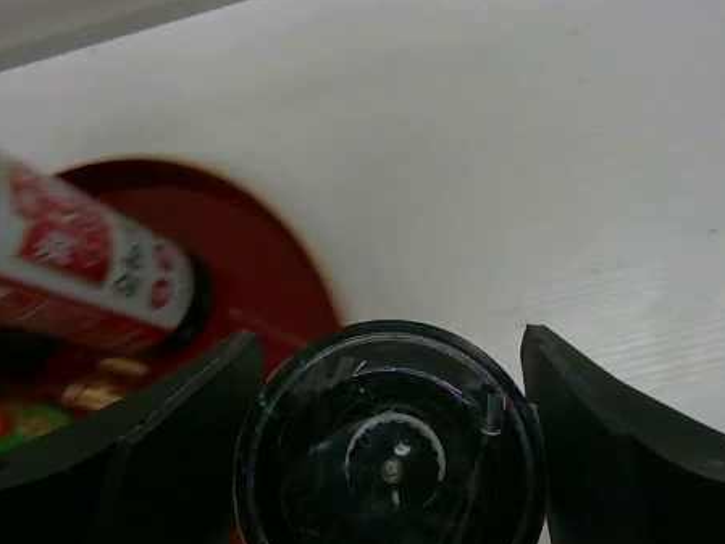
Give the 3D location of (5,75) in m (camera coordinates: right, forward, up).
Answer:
(-0.253, 0.466, 0.140)

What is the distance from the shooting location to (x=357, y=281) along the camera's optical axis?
35.0cm

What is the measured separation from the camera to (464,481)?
110 millimetres

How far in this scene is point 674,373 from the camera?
0.294m

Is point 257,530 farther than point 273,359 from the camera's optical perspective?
No

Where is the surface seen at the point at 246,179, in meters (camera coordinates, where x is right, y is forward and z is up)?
(-0.069, 0.387, 0.055)

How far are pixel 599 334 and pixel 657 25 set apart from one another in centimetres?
18.1

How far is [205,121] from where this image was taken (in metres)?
0.407

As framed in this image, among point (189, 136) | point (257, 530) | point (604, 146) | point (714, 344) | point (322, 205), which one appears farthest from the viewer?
point (189, 136)

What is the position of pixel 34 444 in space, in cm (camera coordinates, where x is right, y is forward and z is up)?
(-4.3, 8.7, -2.3)

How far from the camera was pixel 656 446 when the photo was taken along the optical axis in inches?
2.97

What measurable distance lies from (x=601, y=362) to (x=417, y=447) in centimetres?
22.0

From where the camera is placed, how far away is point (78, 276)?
0.873 feet

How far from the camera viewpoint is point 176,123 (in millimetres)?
413

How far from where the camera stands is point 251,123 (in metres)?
0.397

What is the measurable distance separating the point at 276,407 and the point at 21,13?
1.549 ft

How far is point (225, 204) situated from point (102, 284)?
0.114 meters

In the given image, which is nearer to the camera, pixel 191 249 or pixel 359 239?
pixel 359 239

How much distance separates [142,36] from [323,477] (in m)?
0.410

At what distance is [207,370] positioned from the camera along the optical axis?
4.59 inches

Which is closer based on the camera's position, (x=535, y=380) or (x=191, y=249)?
(x=535, y=380)

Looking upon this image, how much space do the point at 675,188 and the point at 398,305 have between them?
15.7 cm

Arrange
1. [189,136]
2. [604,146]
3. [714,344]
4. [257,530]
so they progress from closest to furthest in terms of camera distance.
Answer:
[257,530] → [714,344] → [604,146] → [189,136]
